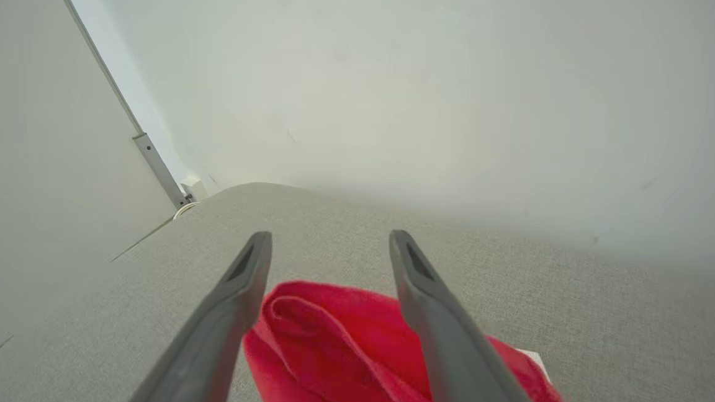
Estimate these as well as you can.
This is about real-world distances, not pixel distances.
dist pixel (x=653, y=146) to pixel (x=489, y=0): 9.1 inches
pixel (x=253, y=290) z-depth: 3.2 inches
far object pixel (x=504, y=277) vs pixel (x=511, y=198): pixel (x=511, y=198)
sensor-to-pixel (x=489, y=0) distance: 13.7 inches
